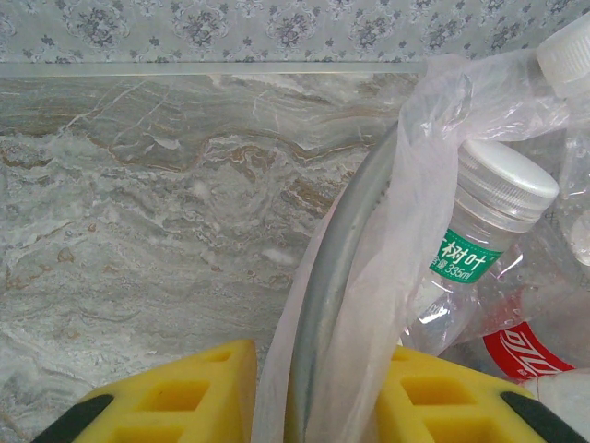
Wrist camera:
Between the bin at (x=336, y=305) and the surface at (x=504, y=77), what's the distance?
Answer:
roughly 0.100 metres
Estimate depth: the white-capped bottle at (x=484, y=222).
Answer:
roughly 0.137 metres
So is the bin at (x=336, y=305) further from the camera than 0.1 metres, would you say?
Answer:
no
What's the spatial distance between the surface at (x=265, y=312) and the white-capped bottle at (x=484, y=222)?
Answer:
roughly 0.251 metres
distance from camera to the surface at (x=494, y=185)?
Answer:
roughly 0.128 metres
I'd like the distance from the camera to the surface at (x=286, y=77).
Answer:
roughly 0.483 metres
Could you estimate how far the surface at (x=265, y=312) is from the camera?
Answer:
roughly 0.349 metres
